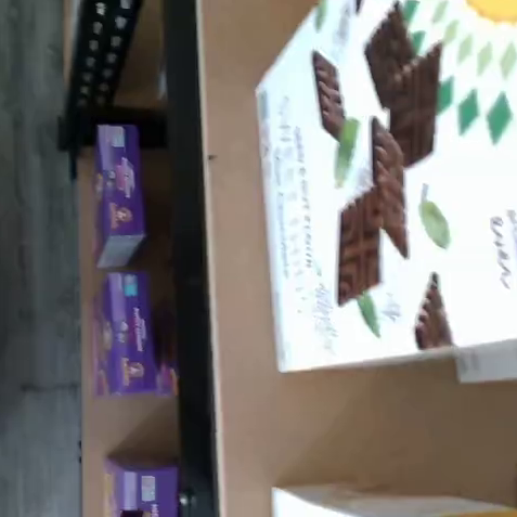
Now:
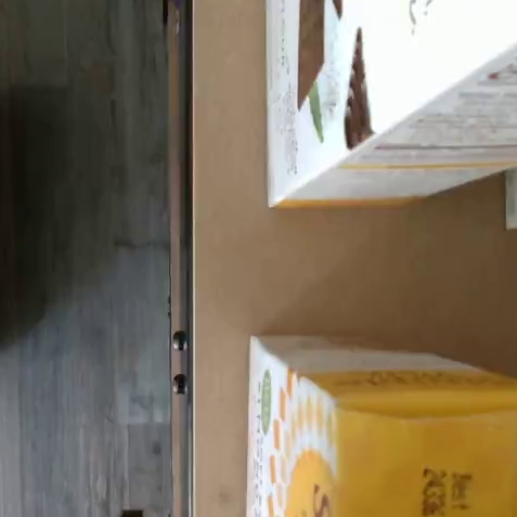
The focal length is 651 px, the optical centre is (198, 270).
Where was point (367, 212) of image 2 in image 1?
[357, 374]
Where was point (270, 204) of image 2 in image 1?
[282, 369]
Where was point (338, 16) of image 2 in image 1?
[403, 256]
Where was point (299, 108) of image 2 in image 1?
[340, 306]
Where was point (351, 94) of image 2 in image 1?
[425, 314]
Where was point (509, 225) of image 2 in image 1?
[462, 380]
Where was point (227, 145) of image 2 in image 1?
[243, 321]
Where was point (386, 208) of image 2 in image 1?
[370, 370]
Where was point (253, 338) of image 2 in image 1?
[275, 490]
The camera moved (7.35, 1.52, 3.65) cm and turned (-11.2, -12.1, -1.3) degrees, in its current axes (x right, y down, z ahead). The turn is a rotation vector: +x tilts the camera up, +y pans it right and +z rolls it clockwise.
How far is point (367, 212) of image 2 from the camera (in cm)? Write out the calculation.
Match in image 1: (357, 374)
Lens distortion: small
Corrected for the turn = (357, 374) rotated by (11.2, 12.1, 1.3) degrees = (509, 254)
Shift in x = 509 - 367 = 142 px
Pixels from centre = 509 - 198 = 311 px
Depth = (focal length · move right - pixels from centre · move ahead) / shift = (651 · 7.35 - 311 · 3.65) / 142 = (4784.85 - 1135.15) / 142 = 3649.7 / 142 = 25.7 cm
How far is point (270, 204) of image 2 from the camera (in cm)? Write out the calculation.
Match in image 1: (282, 369)
Lens distortion: small
Corrected for the turn = (282, 369) rotated by (11.2, 12.1, 1.3) degrees = (426, 246)
Shift in x = 426 - 270 = 156 px
Pixels from centre = 426 - 198 = 228 px
Depth = (focal length · move right - pixels from centre · move ahead) / shift = (651 · 7.35 - 228 · 3.65) / 156 = (4784.85 - 832.2) / 156 = 3952.65 / 156 = 25.3 cm
